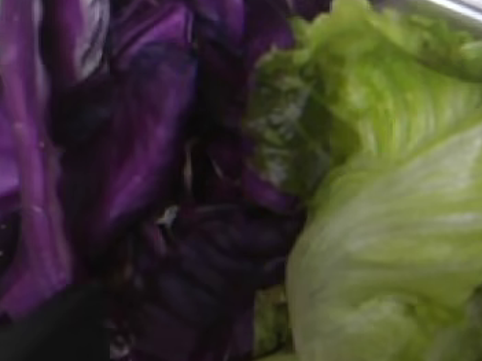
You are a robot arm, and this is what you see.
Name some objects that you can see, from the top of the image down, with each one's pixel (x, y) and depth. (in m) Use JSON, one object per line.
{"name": "purple cabbage leaf", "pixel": [128, 172], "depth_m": 0.163}
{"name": "green lettuce leaf", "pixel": [272, 332], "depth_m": 0.174}

